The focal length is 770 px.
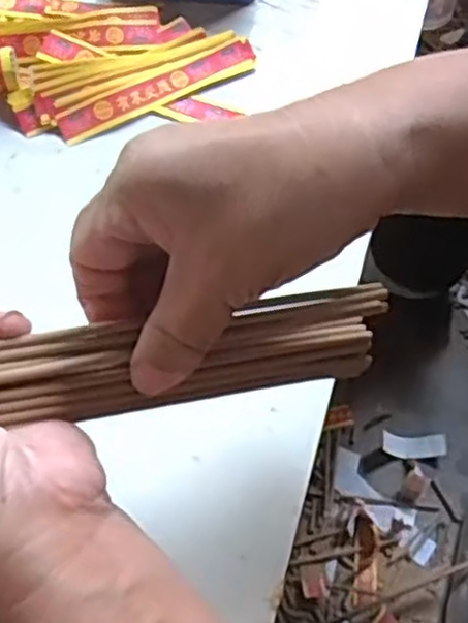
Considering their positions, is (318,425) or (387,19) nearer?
(318,425)

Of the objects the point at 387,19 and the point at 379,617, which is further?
the point at 379,617

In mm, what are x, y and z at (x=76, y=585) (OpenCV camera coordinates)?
(-42, 71, 221)

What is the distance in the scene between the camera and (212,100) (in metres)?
0.436

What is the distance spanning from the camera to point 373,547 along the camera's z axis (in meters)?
0.760

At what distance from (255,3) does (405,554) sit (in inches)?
20.79

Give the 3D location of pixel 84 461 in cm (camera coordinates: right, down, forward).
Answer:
(-4.5, 4.4, 24.4)

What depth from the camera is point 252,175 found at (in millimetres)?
218

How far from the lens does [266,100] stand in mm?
443

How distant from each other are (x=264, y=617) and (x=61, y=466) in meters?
0.134

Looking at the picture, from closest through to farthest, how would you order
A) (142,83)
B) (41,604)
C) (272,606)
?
(41,604) → (272,606) → (142,83)

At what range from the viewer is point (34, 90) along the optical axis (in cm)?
42.4

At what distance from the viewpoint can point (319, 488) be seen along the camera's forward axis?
78.2 centimetres

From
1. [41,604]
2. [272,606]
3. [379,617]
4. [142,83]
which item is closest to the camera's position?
[41,604]

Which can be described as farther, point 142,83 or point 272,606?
point 142,83

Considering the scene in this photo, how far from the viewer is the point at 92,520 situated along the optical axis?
0.238 m

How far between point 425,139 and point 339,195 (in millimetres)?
31

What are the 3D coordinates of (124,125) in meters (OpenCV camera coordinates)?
(-0.062, -0.105, 0.422)

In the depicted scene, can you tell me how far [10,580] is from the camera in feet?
0.701

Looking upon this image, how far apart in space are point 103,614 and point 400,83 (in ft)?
0.570

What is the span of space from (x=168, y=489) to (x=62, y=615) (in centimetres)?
13.4

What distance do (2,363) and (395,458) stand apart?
603 millimetres

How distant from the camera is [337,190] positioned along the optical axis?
0.220 meters
